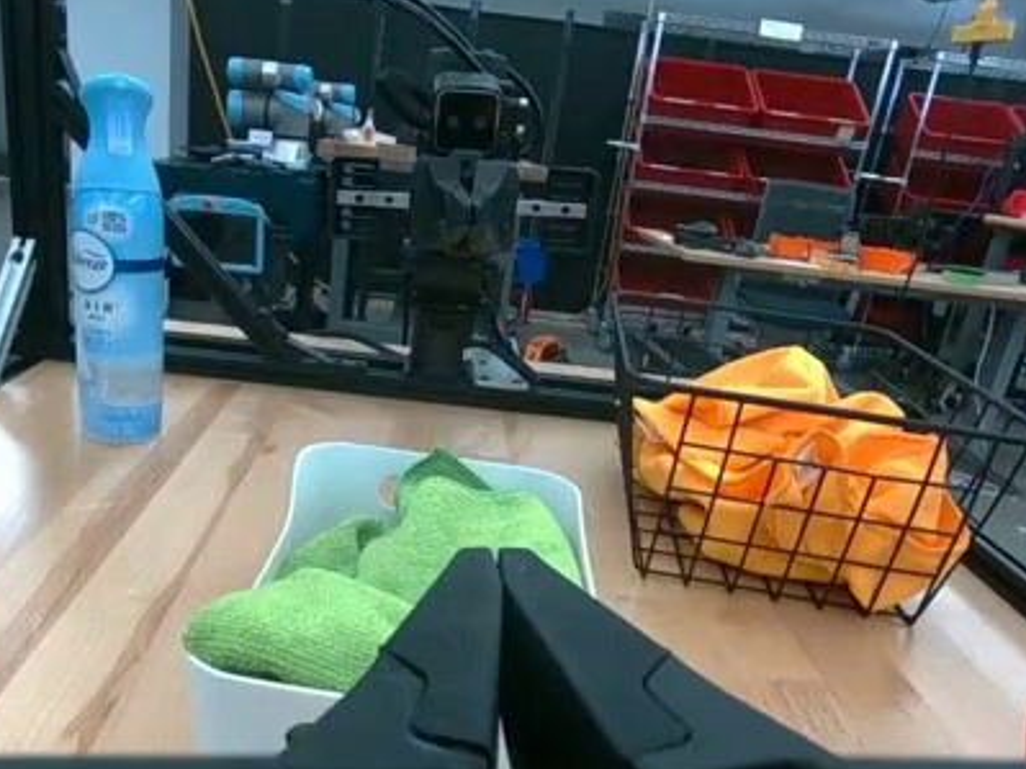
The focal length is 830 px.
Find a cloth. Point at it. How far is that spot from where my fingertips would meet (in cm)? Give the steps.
Where the fingertips would meet: pixel (501, 580), depth: about 10.9 cm
Cloth: pixel (808, 489), depth: about 44.2 cm
Ahead = object depth - fingertip depth = 44.2 - 10.9 = 33.3 cm
Right of the fingertips: about 19.6 cm
Down from the fingertips: about 0.9 cm
Distance = sqrt(ahead^2 + right^2 + down^2) = sqrt(33.3^2 + 19.6^2 + 0.9^2) = 38.7 cm
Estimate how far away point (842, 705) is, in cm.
39.0
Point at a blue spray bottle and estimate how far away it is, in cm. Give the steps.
Location: (117, 245)
Opposite edges: (118, 75), (118, 441)
Span in the image = 441 - 75 = 366 px
Physical span: about 23.9 cm
Distance = focal length * physical span / span in the image = 830 * 23.9 / 366 = 54.2 cm
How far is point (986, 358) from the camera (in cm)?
335.5
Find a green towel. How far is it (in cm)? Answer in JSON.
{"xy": [294, 631], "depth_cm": 25.0}
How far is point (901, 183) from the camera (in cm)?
363.0
